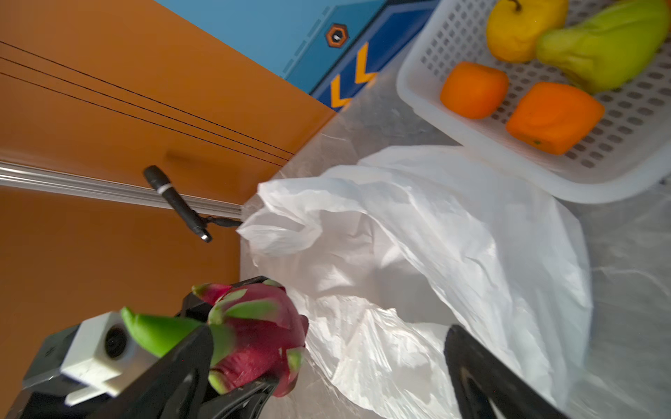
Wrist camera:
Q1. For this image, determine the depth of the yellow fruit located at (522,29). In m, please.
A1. Its depth is about 0.258 m.

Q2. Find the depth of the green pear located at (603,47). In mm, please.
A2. It's roughly 208 mm from the lens.

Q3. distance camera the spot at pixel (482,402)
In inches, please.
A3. The depth is 3.0 in.

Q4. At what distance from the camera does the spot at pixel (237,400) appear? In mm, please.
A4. The depth is 169 mm.

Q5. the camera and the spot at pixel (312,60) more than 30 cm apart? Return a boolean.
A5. true

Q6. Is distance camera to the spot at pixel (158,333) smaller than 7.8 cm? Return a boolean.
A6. false

